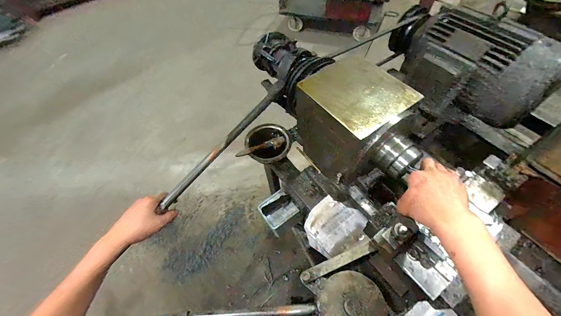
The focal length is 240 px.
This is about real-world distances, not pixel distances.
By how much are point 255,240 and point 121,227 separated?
0.99m

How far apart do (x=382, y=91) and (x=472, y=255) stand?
0.962ft

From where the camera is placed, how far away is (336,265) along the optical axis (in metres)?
0.41

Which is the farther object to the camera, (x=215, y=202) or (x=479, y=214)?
(x=215, y=202)

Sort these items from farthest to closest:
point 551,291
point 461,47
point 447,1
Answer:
point 447,1 > point 461,47 > point 551,291

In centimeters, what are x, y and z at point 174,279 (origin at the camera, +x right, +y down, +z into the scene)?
(-54.2, 62.1, 124.8)

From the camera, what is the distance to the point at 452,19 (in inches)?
22.65

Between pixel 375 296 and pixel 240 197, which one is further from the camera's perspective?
pixel 240 197

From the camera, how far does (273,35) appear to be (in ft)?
2.02

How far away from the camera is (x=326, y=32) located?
2.35 m

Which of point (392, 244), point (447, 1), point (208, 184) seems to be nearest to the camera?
point (392, 244)

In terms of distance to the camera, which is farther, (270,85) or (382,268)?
(270,85)

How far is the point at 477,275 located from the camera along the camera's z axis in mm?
254

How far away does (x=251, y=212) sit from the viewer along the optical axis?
55.26 inches

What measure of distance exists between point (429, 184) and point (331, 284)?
0.714ft

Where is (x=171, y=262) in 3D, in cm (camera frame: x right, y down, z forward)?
(-58.2, 55.6, 130.3)

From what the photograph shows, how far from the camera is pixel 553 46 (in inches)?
19.02

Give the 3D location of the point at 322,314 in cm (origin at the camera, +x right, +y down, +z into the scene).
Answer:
(6.5, 24.1, 37.6)

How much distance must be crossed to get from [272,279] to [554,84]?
120.1 centimetres

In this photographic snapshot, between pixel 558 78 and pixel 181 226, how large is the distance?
1.55 metres

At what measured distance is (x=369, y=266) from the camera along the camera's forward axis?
16.74 inches

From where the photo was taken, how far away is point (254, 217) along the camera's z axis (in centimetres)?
138.4

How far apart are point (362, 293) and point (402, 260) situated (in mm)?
80
